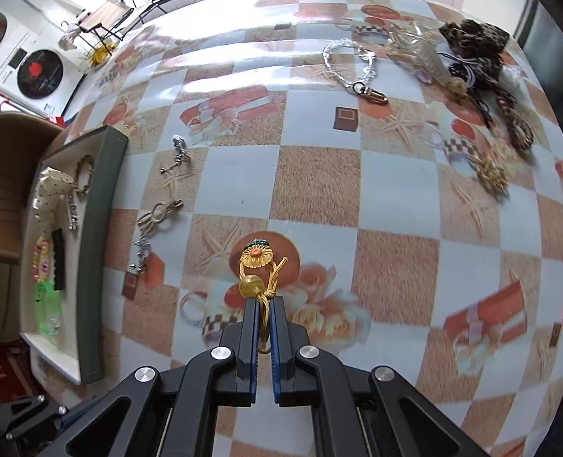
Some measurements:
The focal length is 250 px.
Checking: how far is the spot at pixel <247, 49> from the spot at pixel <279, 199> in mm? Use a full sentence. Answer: A string stretched from the spot at pixel <247, 49> to the spot at pixel <279, 199> would measure 199 millimetres.
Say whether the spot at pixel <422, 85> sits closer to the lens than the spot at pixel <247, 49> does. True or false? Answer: True
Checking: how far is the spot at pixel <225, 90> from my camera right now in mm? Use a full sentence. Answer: The distance between the lens and the spot at pixel <225, 90> is 223 millimetres.
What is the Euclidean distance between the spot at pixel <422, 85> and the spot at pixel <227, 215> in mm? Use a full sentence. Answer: Measured point to point, the spot at pixel <422, 85> and the spot at pixel <227, 215> are 228 millimetres apart.
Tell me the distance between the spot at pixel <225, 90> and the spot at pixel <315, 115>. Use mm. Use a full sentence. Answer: The direct distance between the spot at pixel <225, 90> and the spot at pixel <315, 115> works out to 102 millimetres.
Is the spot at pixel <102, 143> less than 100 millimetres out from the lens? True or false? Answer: False
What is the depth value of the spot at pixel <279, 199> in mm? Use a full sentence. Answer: From where the picture was taken, the spot at pixel <279, 199> is about 185 millimetres away.
